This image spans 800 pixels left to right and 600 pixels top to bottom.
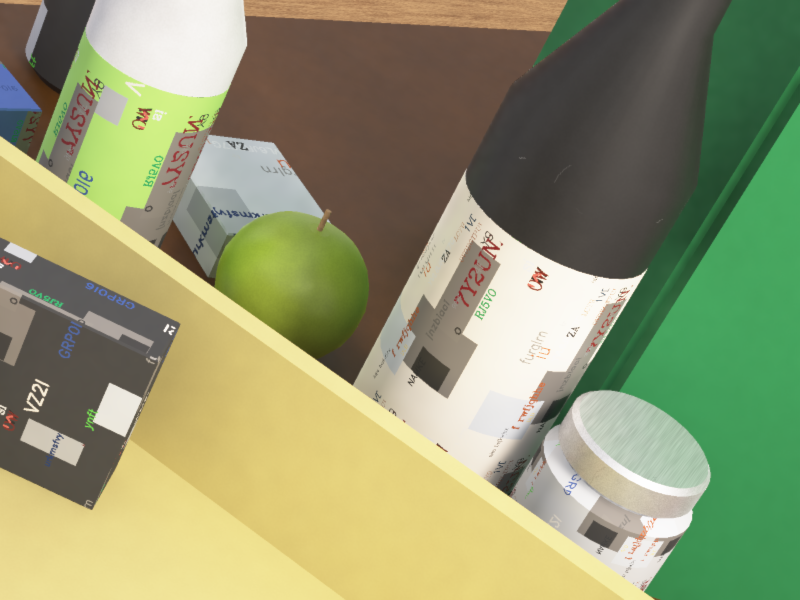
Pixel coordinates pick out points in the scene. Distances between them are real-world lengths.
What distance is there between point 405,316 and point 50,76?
307 millimetres

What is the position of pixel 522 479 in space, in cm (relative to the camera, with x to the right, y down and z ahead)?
(4.6, 6.7, 62.4)

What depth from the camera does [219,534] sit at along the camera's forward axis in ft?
2.04

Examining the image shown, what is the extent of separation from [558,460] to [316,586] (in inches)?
4.04

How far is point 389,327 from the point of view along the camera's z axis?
638 millimetres

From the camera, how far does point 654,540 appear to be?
598mm

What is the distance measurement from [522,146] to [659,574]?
225 millimetres

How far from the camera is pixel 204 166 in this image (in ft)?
2.63

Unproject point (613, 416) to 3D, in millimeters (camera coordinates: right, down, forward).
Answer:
(78, 43, 613)

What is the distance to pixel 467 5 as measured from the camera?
4.01m

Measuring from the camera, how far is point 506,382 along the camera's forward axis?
0.61m

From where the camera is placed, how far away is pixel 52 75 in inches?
33.24

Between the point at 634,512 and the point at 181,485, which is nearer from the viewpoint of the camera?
the point at 634,512

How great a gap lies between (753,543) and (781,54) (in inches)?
8.41

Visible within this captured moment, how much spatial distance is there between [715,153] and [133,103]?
0.745ft

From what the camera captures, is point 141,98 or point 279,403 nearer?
point 279,403

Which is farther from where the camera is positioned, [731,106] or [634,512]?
[731,106]

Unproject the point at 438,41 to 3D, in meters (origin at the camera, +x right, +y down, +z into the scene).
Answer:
(0.026, -0.178, 1.147)

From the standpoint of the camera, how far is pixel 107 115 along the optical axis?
2.169ft

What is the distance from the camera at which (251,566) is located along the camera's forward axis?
61.6 centimetres

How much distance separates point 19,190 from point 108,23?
0.07 meters
